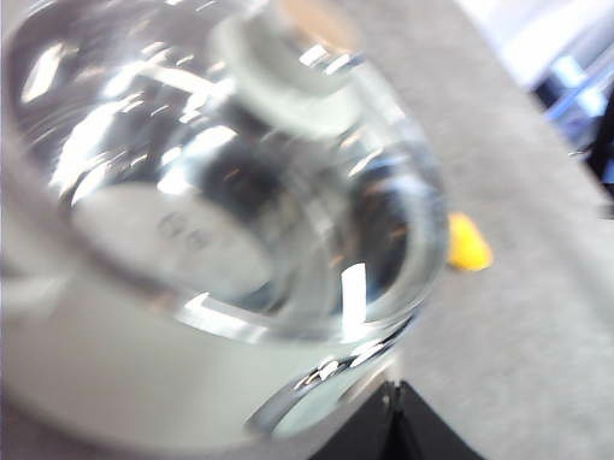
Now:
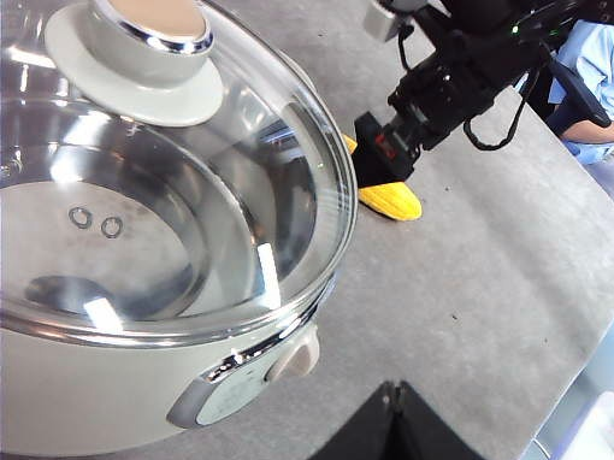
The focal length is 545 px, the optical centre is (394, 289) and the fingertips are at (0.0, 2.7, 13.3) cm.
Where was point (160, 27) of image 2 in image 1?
[327, 37]
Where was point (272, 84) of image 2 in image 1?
[391, 119]
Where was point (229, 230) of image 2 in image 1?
[311, 254]
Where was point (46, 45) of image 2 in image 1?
[215, 43]
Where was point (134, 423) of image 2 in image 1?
[209, 421]
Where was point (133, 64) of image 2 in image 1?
[289, 71]
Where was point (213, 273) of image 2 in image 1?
[293, 292]
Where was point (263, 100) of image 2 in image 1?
[380, 131]
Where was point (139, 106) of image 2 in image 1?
[284, 110]
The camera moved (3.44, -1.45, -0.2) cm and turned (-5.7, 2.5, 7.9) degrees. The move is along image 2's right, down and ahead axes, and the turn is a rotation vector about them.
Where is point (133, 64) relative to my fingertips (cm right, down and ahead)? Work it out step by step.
Match in image 1: (289, 71)
Lens distortion: small
Without the rotation = (289, 71) rotated by (5.7, -2.5, -7.9) degrees = (224, 22)
Parallax in x = 224 - 133 = 91 px
Pixels from centre = 224 - 394 = -170 px
Depth = (focal length × move right - pixels from centre × move ahead) / parallax = (545 × 3.44 - (-170) × (-0.2)) / 91 = (1874.8 - 34) / 91 = 1840.8 / 91 = 20.2 cm
Right of the camera = (x - centre x) × depth / focal length = (133 - 394) × 20.2 / 545 = -9.7 cm
Down from the camera = (y - centre y) × depth / focal length = (64 - 289) × 20.2 / 545 = -8.3 cm
Offset = (right, down, depth) - fingertips = (-9.7, -8.3, 20.2) - (0.0, 2.7, 13.3) = (-9.7, -11.0, 6.9) cm
Is that point where the fingertips would close? no
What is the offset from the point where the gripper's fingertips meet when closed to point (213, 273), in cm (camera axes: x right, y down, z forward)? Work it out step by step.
Match in image 1: (293, 292)
Lens distortion: small
Without the rotation = (293, 292) rotated by (5.7, -2.5, -7.9) degrees = (266, 253)
Parallax in x = 266 - 213 = 53 px
Pixels from centre = 266 - 394 = -128 px
Depth = (focal length × move right - pixels from centre × move ahead) / parallax = (545 × 3.44 - (-128) × (-0.2)) / 53 = (1874.8 - 25.6) / 53 = 1849.2 / 53 = 34.9 cm
Right of the camera = (x - centre x) × depth / focal length = (213 - 394) × 34.9 / 545 = -11.6 cm
Down from the camera = (y - centre y) × depth / focal length = (273 - 289) × 34.9 / 545 = -1.0 cm
Offset = (right, down, depth) - fingertips = (-11.6, -1.0, 34.9) - (0.0, 2.7, 13.3) = (-11.6, -3.7, 21.6) cm
Is that point where the fingertips would close? no
